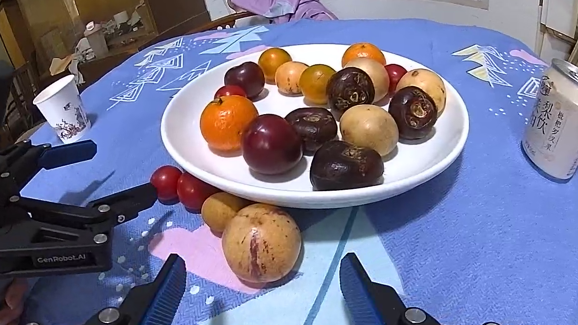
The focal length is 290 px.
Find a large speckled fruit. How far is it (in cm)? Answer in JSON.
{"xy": [261, 238], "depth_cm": 14.3}
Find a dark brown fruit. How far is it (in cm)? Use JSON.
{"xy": [349, 88], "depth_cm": 21.9}
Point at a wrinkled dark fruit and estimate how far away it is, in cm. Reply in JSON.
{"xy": [339, 164], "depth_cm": 16.1}
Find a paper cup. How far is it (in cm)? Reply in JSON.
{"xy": [59, 102], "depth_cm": 30.7}
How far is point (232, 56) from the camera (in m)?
0.430
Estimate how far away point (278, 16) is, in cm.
96.7
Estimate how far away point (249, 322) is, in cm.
14.3
